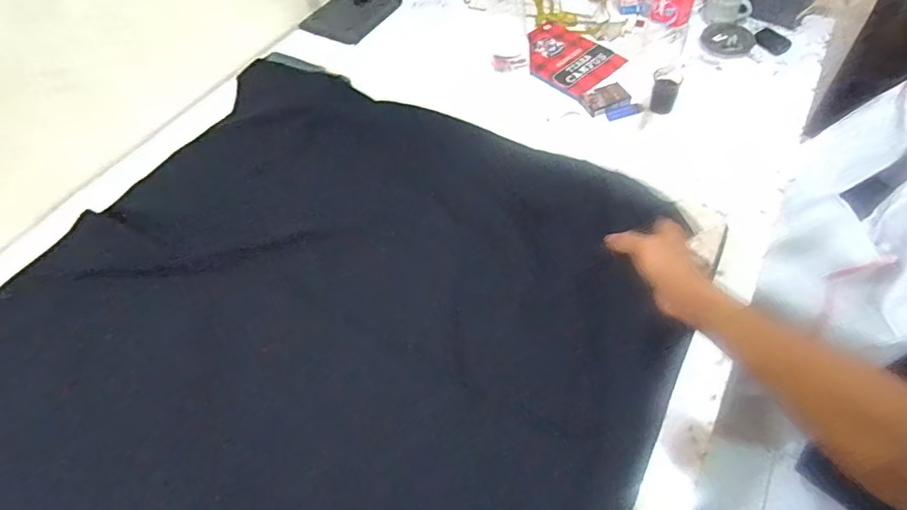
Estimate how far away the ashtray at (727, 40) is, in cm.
119.6
